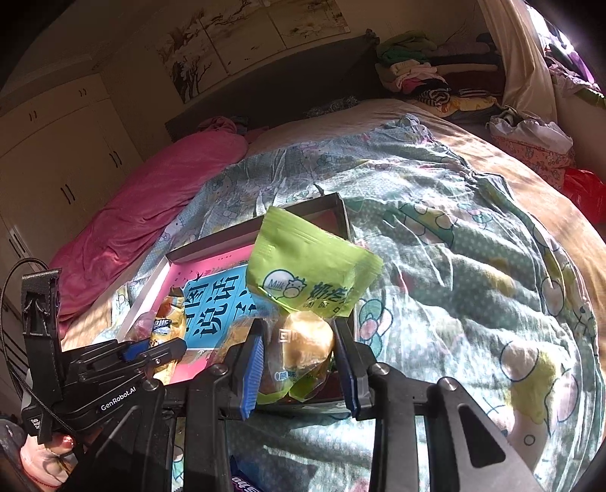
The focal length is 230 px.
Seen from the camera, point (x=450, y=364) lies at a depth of 118mm.
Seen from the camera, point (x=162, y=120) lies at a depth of 1926mm.
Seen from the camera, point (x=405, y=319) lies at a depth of 155mm.
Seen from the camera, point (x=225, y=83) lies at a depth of 1651mm.
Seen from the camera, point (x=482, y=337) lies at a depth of 120mm.
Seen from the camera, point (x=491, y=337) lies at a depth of 114mm.
